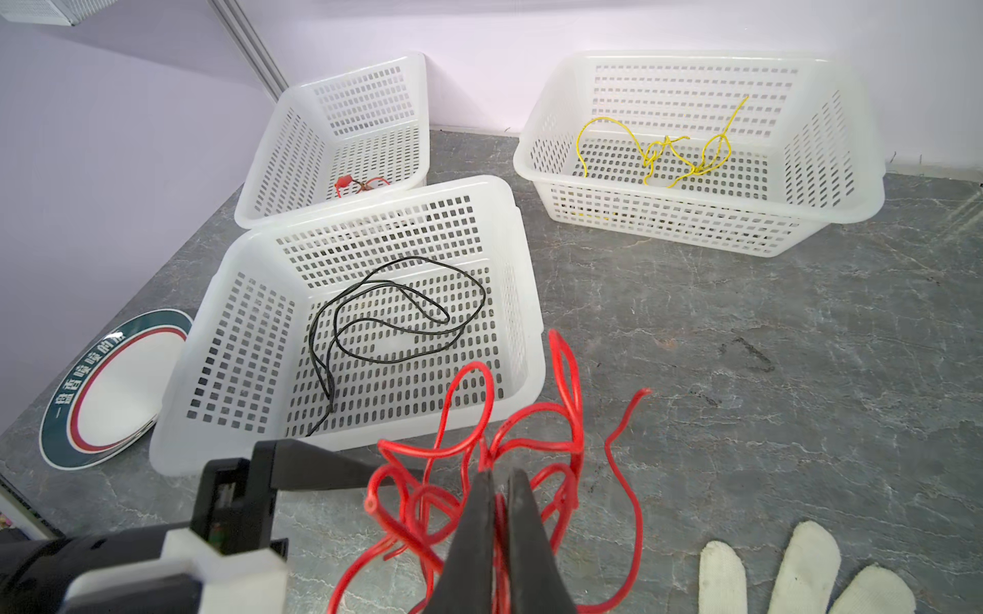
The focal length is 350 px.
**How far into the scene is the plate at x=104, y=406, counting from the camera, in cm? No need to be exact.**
Depth: 45cm.

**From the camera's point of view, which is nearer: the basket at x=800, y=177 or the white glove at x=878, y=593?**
The white glove is closer.

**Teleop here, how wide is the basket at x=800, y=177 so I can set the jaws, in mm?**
252mm

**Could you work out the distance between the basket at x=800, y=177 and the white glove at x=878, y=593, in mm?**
Looks like 381mm.

